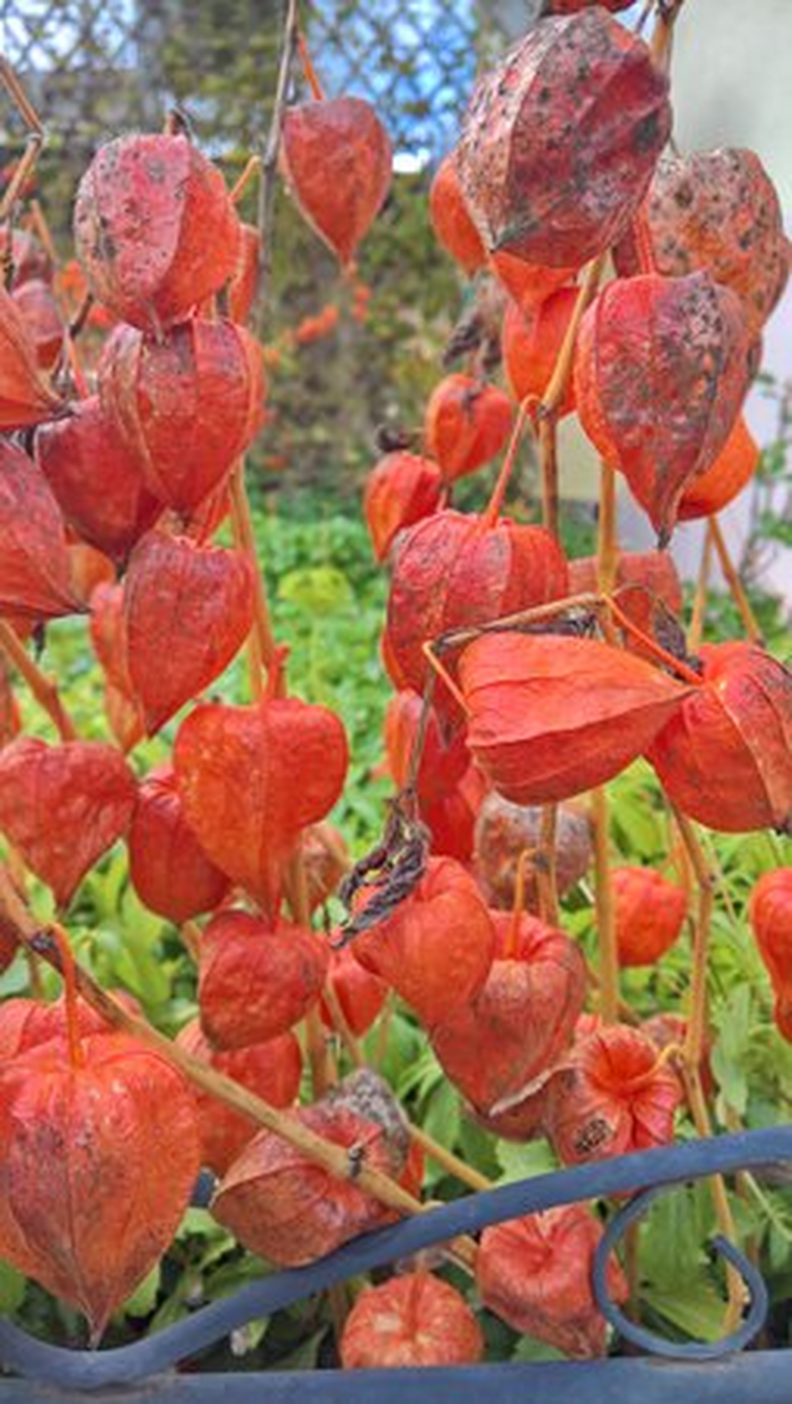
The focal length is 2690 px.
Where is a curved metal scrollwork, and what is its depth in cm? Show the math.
Position in the image: (659, 1340)
Endpoints: (600, 1243), (753, 1340)
Apparent size = √((753 − 600)² + (1340 − 1243)²) = 181 px
Physical size ≈ 4.0 cm
Depth = focal length × physical size / apparent size = 2690 × 4.0 / 181 = 59.4 cm
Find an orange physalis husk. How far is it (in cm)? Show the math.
Position in the image: (662, 382)
Endpoints: (662, 544), (668, 279)
Apparent size = √((668 − 662)² + (544 − 279)²) = 265 px
Physical size ≈ 5.2 cm
Depth = focal length × physical size / apparent size = 2690 × 5.2 / 265 = 52.8 cm
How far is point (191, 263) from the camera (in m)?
0.543
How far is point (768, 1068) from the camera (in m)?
0.796
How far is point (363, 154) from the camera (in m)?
0.662
